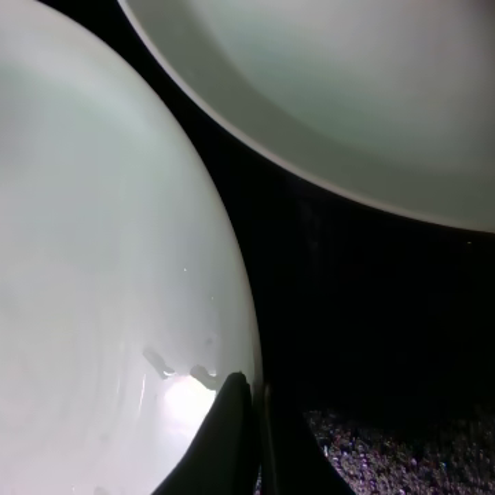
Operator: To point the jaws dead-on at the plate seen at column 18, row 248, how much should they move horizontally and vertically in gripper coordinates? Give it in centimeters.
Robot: 6.2 centimeters to the left, then 2.1 centimeters up
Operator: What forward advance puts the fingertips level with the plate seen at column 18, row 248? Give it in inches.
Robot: Around 1.4 inches
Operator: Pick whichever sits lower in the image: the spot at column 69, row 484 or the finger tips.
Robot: The spot at column 69, row 484
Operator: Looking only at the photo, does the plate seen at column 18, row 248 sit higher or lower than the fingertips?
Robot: Higher
